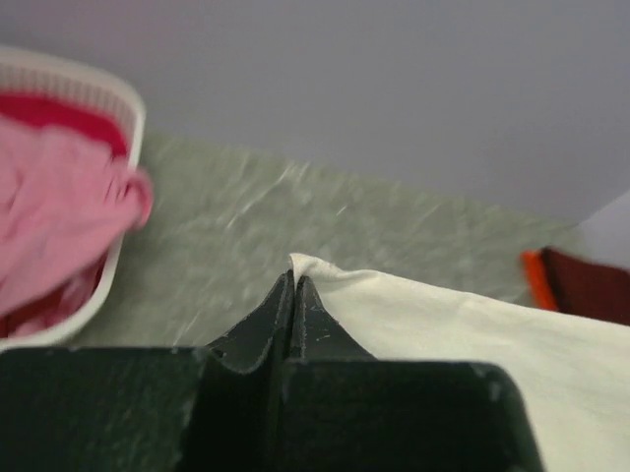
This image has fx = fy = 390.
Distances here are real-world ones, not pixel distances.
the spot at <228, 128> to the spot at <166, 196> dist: 0.150m
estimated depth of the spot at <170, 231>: 0.493m
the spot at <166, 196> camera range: 0.521m
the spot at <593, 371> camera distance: 0.245m
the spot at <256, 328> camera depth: 0.092m
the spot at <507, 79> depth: 0.563m
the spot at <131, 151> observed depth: 0.432m
